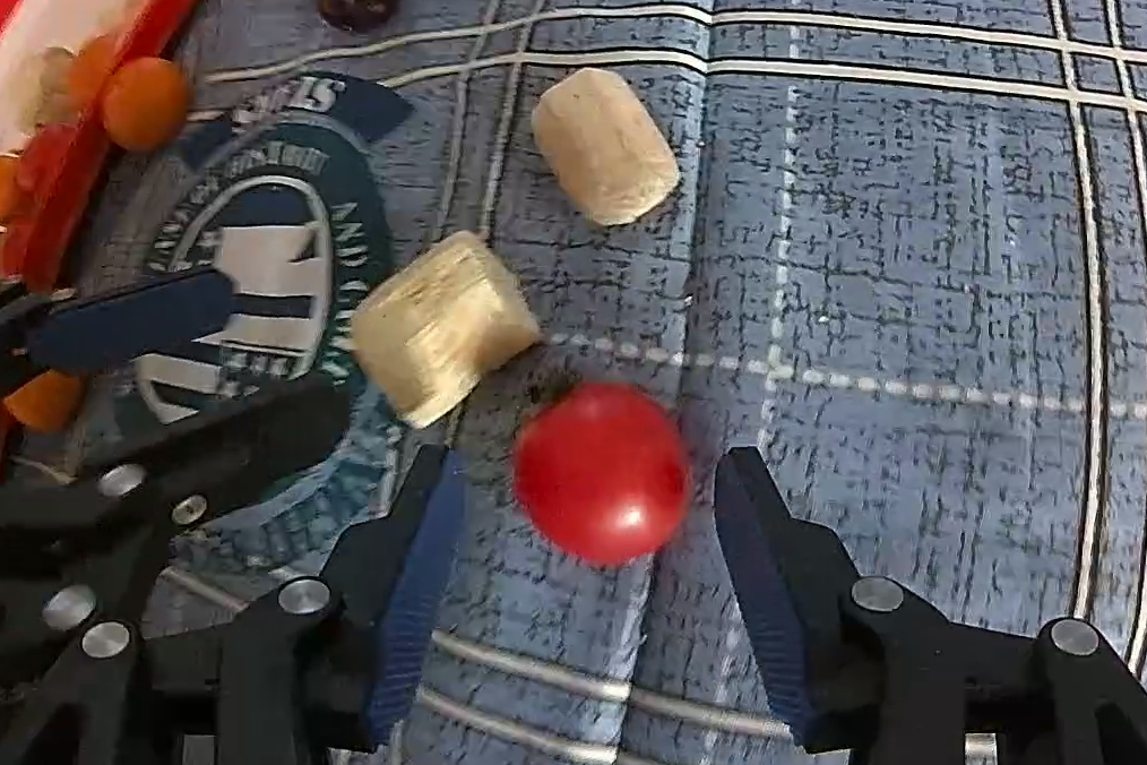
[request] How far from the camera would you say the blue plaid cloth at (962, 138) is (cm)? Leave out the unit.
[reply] 13.6
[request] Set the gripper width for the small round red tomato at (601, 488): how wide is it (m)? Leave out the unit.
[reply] 0.032
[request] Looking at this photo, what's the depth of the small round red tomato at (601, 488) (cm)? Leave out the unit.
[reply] 11.5
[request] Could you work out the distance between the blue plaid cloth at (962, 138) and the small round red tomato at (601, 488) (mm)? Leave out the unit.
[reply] 107
